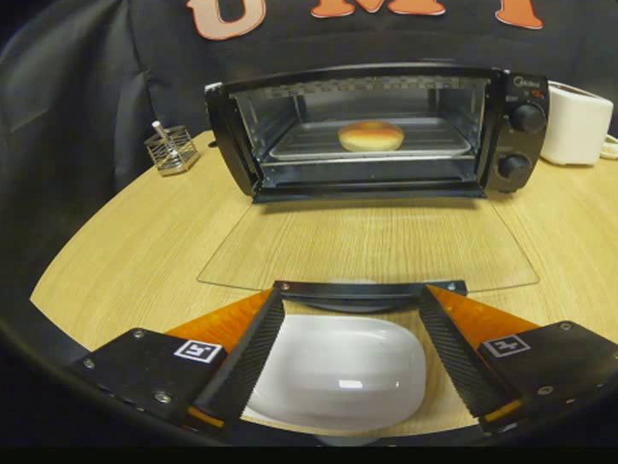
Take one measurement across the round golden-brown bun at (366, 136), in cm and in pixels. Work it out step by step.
Physical size ≈ 8.0 cm
Opposite edges: (337, 136), (403, 136)
Size in the image = 403 − 337 = 66 px
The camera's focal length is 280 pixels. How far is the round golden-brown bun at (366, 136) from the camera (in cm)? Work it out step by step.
Depth = focal length × physical size / size in the image = 280 × 8.0 / 66 = 33.9 cm
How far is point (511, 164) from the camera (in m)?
0.26
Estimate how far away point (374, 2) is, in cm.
54.8
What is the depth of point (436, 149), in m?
0.30
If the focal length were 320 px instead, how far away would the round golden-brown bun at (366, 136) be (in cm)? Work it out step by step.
Depth = focal length × physical size / size in the image = 320 × 8.0 / 66 = 38.8 cm
